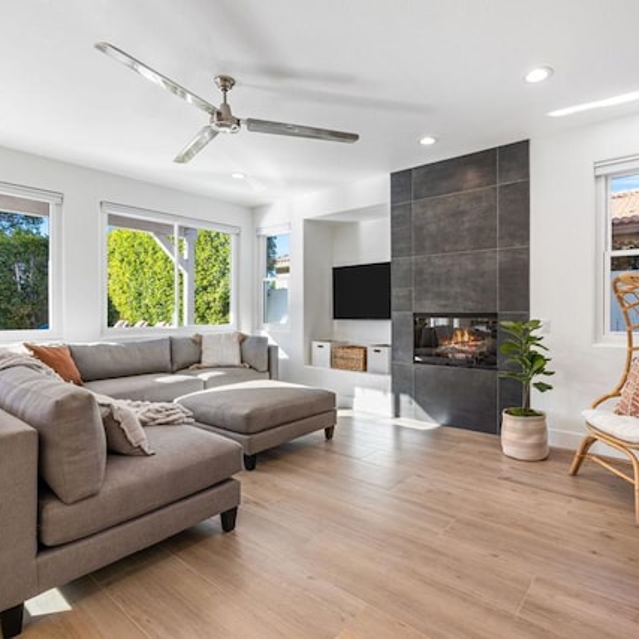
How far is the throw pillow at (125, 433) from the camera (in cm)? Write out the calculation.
Opposite edges: (99, 405), (151, 454)
Real span ≈ 34.3 cm
Apparent span = √((151 - 99)² + (454 - 405)²) = 71 px
Focal length ≈ 420 px
Distance from the camera = focal length · real span / apparent span = 420 · 34.3 / 71 = 202.9 cm
